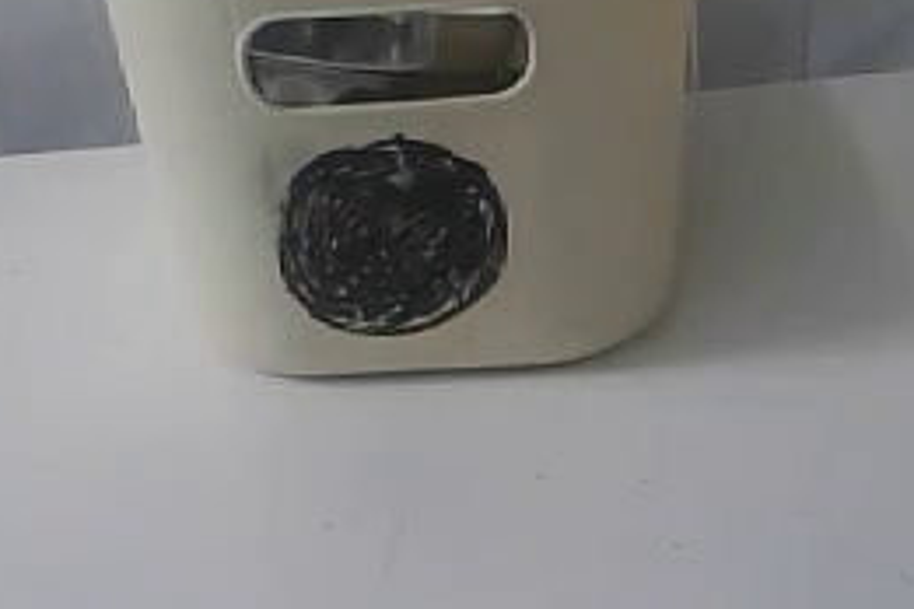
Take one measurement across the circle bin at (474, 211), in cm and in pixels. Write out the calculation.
True span ≈ 15.8 cm
Edges: (125, 70), (691, 33)
Apparent span = sqrt((691 - 125)^2 + (70 - 33)^2) = 567 px
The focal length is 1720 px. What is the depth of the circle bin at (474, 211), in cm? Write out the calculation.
Depth = focal length * true span / apparent span = 1720 * 15.8 / 567 = 47.9 cm
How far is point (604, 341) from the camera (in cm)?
52.3
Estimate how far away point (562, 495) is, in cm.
46.9
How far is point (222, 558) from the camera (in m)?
0.458
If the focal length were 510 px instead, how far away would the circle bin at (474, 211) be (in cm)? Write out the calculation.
Depth = focal length * true span / apparent span = 510 * 15.8 / 567 = 14.2 cm
